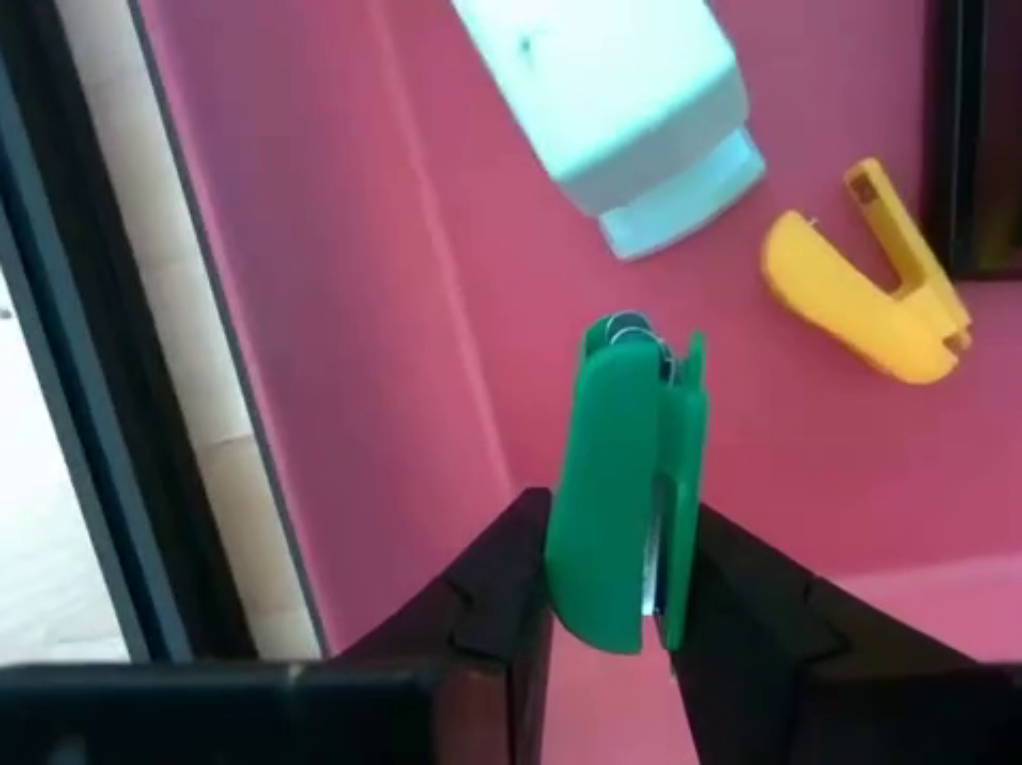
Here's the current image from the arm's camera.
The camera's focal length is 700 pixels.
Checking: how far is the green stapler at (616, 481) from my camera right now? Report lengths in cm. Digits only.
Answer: 8.1
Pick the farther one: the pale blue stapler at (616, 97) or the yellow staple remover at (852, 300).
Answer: yellow staple remover
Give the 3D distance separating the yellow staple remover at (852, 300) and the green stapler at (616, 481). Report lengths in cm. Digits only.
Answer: 6.8
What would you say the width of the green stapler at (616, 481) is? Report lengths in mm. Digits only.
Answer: 16
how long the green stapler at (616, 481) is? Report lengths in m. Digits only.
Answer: 0.039
